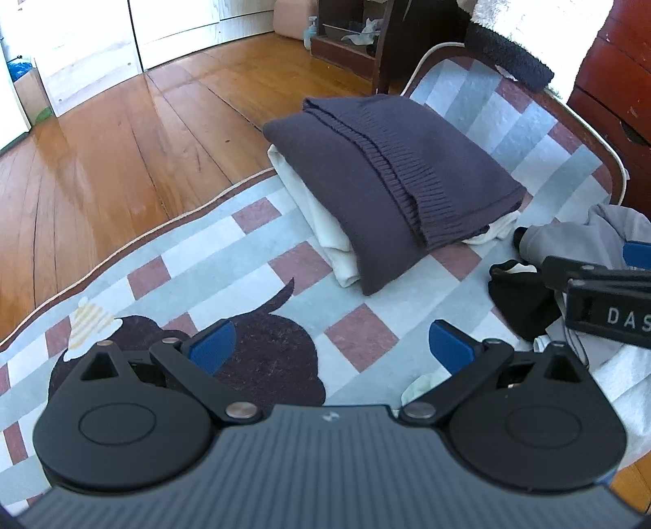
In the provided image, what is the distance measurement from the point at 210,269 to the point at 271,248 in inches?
3.95

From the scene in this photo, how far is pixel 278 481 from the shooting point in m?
0.044

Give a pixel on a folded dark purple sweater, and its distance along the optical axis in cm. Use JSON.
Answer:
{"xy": [390, 179], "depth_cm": 39.3}

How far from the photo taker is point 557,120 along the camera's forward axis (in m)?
0.393

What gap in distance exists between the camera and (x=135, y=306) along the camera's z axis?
389mm

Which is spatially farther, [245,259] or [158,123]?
[158,123]

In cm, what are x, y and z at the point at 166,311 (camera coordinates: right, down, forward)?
(-23.5, 6.5, 39.1)

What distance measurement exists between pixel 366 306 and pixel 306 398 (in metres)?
0.150

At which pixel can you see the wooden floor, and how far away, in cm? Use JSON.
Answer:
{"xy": [121, 134], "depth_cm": 65.7}

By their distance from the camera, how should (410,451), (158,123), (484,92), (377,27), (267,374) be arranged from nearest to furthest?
(410,451) < (267,374) < (484,92) < (158,123) < (377,27)

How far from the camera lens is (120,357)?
0.076 meters

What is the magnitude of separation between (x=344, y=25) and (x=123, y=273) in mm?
1157

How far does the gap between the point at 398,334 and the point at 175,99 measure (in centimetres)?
91.6

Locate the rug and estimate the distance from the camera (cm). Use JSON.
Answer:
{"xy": [228, 260], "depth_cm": 44.6}

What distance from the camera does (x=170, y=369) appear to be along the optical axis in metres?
0.075

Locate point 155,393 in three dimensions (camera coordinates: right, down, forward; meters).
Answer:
(-0.045, 0.033, 0.064)

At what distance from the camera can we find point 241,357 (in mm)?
365

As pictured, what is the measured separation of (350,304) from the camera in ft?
1.370

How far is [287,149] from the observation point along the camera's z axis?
0.463 meters

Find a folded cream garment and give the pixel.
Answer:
(325, 219)

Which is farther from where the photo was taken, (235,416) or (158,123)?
(158,123)
